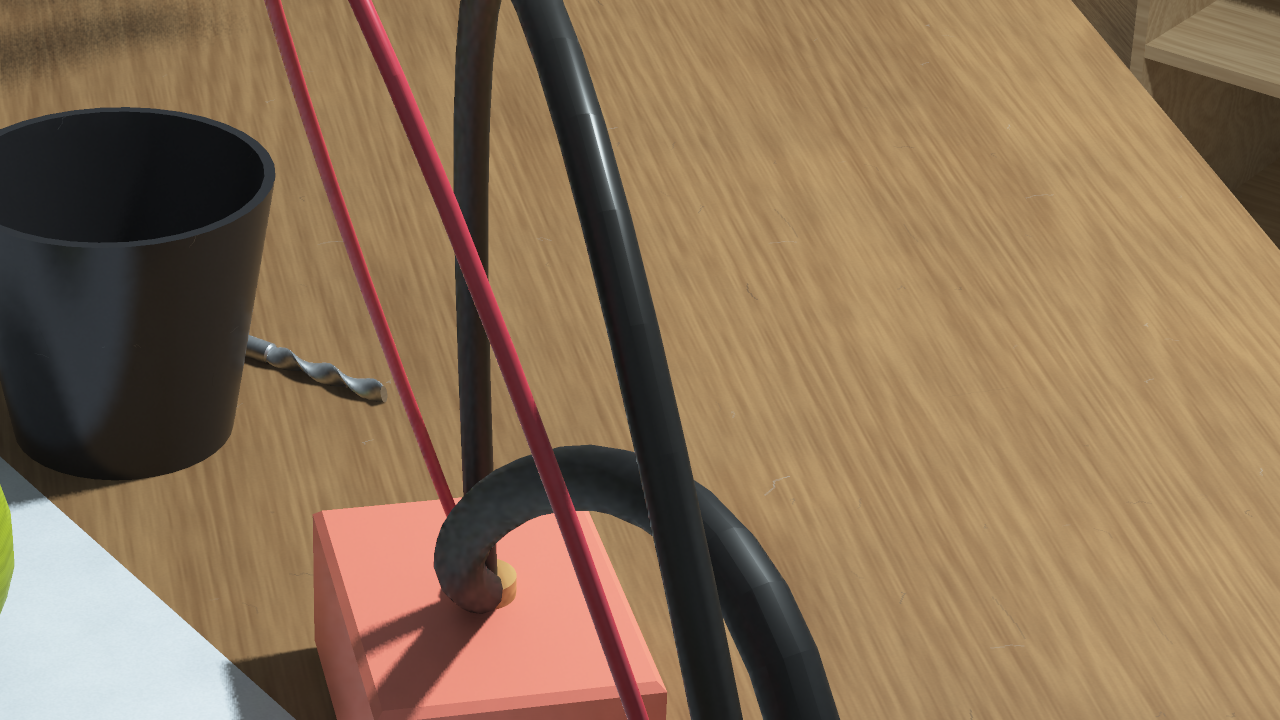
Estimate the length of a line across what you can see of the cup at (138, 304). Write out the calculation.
Actual span ≈ 10.6 cm
Edge pixels: (138, 108), (138, 478)
Span in pixels = 478 - 108 = 370 px
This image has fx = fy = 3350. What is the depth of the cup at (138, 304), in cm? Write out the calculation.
Depth = focal length × actual span / span in pixels = 3350 × 10.6 / 370 = 96.0 cm
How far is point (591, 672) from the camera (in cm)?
76.8
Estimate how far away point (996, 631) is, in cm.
86.4
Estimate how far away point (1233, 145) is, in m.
2.18
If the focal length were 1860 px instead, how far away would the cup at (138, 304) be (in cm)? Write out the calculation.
Depth = focal length × actual span / span in pixels = 1860 × 10.6 / 370 = 53.3 cm
